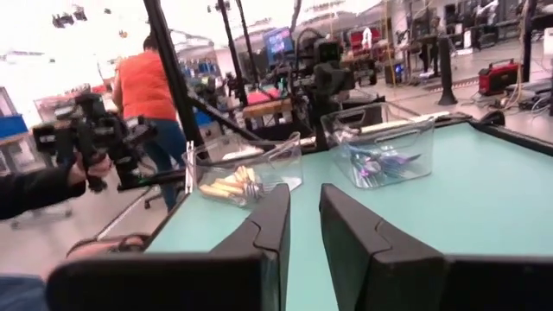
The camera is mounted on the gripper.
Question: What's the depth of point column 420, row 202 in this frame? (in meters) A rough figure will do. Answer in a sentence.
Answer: In camera coordinates, point column 420, row 202 has a depth of 0.45 metres.

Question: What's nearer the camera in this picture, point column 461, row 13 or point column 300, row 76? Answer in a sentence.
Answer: Comparing point column 461, row 13 and point column 300, row 76, the smaller distance from the camera belongs to point column 300, row 76.

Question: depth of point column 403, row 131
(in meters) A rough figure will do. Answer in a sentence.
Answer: Point column 403, row 131 is at a depth of 0.49 metres.

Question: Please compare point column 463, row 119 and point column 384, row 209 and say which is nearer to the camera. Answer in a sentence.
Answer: Of point column 384, row 209 and point column 463, row 119, the one nearer the lens is point column 384, row 209.

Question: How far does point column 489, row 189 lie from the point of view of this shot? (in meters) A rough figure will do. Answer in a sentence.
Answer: The depth of point column 489, row 189 is 0.44 metres.

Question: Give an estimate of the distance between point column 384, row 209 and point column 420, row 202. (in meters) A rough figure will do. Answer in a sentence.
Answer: The real-world distance between point column 384, row 209 and point column 420, row 202 is approximately 0.06 metres.

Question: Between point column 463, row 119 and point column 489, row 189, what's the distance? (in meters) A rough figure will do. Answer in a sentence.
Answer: The segment joining point column 463, row 119 and point column 489, row 189 has a length of 0.36 metres.

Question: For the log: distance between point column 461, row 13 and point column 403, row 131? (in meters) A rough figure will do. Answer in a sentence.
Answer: From point column 461, row 13 to point column 403, row 131 it is 4.99 metres.

